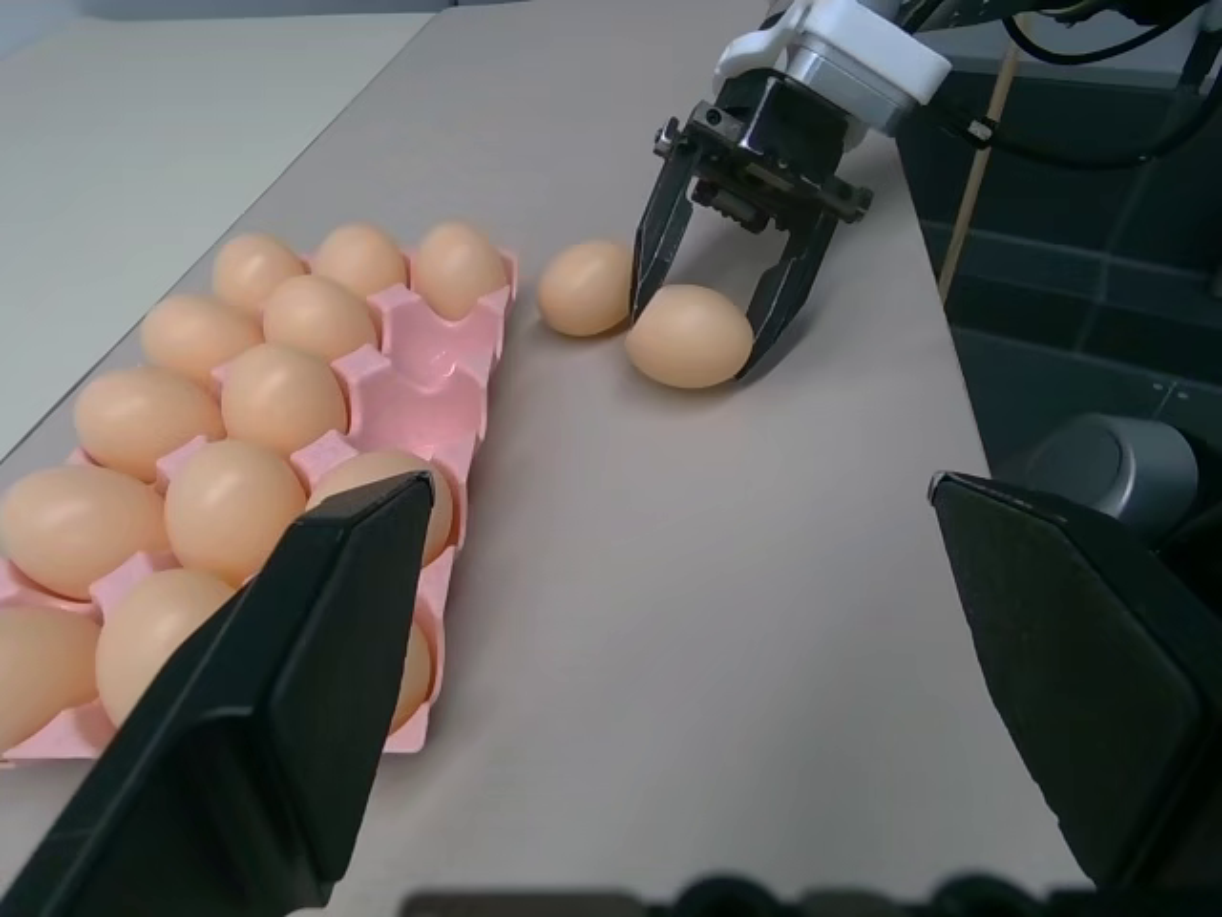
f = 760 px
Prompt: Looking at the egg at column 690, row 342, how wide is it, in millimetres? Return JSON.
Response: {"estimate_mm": 42}

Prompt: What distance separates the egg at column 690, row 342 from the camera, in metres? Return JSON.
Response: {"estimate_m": 0.276}

